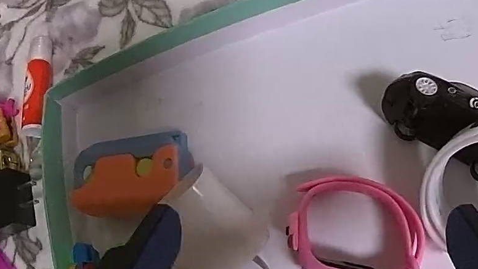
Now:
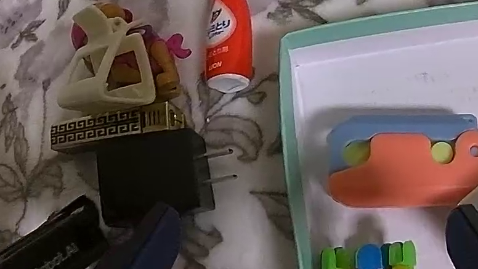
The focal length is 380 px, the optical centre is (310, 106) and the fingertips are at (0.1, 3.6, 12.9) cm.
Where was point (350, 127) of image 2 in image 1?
[88, 154]
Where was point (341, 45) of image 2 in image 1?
[94, 88]
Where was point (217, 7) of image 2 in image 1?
[27, 74]
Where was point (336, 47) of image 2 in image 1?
[92, 90]
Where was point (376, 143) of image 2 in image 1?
[97, 165]
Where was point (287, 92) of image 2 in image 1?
[52, 134]
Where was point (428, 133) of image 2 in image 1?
[135, 152]
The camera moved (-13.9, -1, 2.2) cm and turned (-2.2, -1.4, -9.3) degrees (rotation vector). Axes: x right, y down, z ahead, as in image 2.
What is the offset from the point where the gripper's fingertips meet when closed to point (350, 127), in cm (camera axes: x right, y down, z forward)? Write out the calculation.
Same point in image 1: (88, 154)
Lens distortion: too large to triangulate
Estimated depth ≈ 16.4 cm
Right of the camera = (x - centre x) × depth / focal length = (350 - 310) × 16.4 / 380 = 1.7 cm
Down from the camera = (y - centre y) × depth / focal length = (127 - 106) × 16.4 / 380 = 0.9 cm
From the fingertips = (right, down, depth) - fingertips = (1.7, 0.9, 16.4) - (0.1, 3.6, 12.9) = (1.6, -2.7, 3.5) cm
Between the fingers? no
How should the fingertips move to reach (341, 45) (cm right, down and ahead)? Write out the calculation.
Same point in image 1: (94, 88)
Lens distortion: too large to triangulate
Estimated depth ≈ 18.6 cm
Right of the camera = (x - centre x) × depth / focal length = (341 - 310) × 18.6 / 380 = 1.5 cm
Down from the camera = (y - centre y) × depth / focal length = (45 - 106) × 18.6 / 380 = -3.0 cm
From the fingertips = (right, down, depth) - fingertips = (1.5, -3.0, 18.6) - (0.1, 3.6, 12.9) = (1.4, -6.6, 5.7) cm
Between the fingers? no
